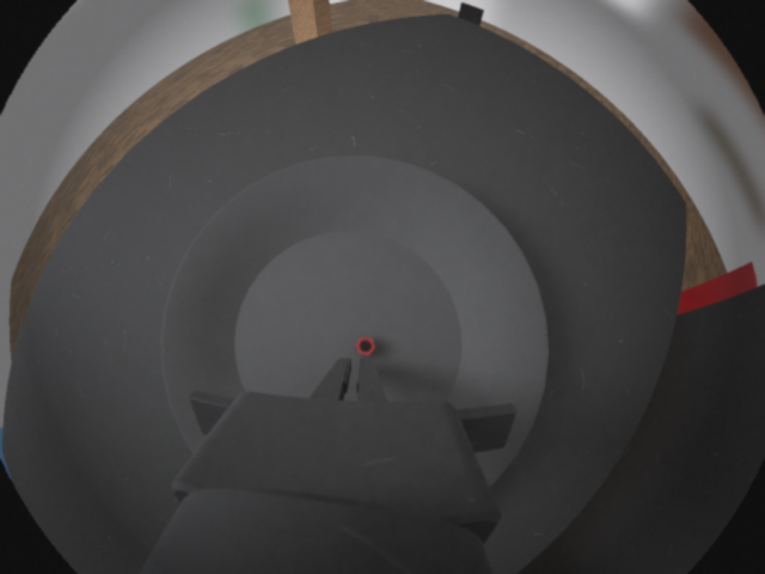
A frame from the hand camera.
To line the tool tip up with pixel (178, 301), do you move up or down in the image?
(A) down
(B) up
B
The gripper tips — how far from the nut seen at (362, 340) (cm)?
1.3 centimetres
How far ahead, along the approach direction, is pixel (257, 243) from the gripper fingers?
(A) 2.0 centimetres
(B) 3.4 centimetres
B
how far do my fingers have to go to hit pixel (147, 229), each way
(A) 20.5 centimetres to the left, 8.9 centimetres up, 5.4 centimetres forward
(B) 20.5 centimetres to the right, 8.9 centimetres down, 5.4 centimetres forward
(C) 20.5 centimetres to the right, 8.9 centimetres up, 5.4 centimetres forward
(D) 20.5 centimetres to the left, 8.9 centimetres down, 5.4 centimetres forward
A
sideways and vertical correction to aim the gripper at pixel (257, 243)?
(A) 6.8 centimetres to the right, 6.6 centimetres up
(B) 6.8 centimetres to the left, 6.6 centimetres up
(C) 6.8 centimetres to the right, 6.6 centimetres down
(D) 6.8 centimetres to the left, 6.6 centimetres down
B
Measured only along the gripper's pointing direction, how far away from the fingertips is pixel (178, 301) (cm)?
0.6 centimetres
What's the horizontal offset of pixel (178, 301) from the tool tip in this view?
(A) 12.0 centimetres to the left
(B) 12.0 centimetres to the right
A
